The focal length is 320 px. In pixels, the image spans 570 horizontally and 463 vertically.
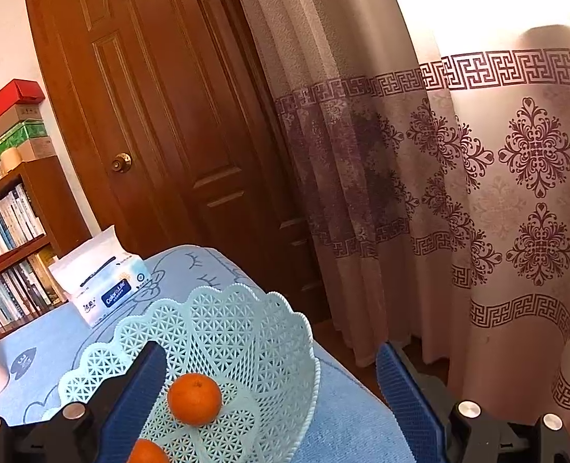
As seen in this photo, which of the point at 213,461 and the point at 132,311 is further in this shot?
the point at 132,311

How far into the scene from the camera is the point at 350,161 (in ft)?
2.358

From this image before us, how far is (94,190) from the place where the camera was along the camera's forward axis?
1.059 m

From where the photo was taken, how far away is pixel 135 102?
99.4 cm

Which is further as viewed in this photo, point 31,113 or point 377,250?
point 31,113

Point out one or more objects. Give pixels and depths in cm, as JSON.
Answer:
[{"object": "basket", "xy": [251, 332], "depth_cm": 24.3}]

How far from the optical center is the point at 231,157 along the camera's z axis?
3.681ft

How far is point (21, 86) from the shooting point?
0.763 meters

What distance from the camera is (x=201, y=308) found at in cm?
26.9

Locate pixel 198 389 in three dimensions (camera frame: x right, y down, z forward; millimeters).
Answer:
(-58, 106, 190)

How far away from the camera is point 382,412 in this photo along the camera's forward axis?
17.7 cm

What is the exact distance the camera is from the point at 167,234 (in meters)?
1.155

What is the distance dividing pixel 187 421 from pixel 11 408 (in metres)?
0.291

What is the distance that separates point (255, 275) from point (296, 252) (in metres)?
0.187

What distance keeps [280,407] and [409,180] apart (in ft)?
2.088

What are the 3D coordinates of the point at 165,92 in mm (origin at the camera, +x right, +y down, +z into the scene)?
(-414, -503, 1006)

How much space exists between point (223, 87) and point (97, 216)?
0.679 meters

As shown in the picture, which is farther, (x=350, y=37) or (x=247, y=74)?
(x=247, y=74)
